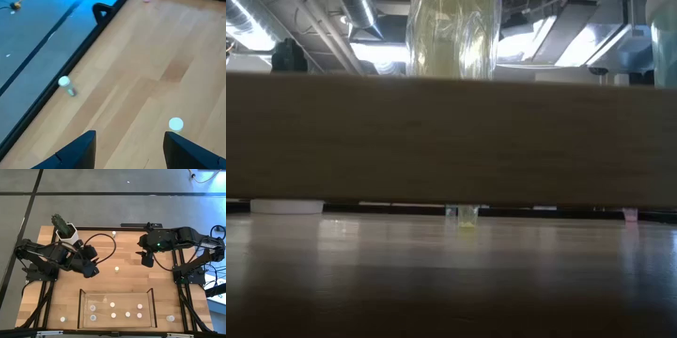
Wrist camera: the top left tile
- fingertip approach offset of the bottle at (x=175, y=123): 9.6 in
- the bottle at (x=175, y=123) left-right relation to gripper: right
